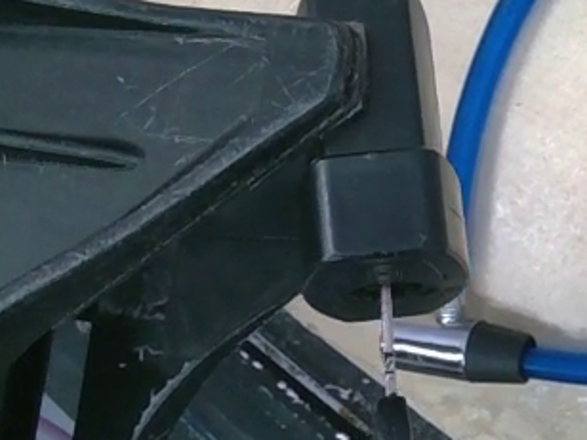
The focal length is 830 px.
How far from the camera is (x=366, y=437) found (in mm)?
385

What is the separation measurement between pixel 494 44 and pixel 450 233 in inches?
7.50

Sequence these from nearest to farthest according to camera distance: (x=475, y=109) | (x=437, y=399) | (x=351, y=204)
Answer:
(x=351, y=204)
(x=475, y=109)
(x=437, y=399)

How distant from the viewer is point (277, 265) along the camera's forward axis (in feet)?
0.619

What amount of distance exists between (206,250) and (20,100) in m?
0.066

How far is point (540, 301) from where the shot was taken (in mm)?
311

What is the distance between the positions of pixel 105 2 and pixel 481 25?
8.13 inches

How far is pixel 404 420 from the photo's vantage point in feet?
0.429

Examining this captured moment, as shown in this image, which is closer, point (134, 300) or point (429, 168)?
point (429, 168)

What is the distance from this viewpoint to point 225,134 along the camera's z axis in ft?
0.413

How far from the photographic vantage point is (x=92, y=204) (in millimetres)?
132

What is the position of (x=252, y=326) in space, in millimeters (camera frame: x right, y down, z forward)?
(-9, 25, 193)

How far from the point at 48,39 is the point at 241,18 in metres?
0.033

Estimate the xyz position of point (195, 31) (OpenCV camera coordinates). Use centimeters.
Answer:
(-1.4, -2.8, 13.0)

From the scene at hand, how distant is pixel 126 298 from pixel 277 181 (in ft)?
0.152

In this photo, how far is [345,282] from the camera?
0.429 feet

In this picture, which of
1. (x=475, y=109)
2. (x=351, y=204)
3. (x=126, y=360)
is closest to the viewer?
(x=351, y=204)

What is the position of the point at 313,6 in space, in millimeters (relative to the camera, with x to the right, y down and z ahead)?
(4, -34, 136)

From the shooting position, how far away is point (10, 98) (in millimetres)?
140

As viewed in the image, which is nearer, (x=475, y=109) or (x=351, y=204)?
(x=351, y=204)

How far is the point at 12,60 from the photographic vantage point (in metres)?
0.141
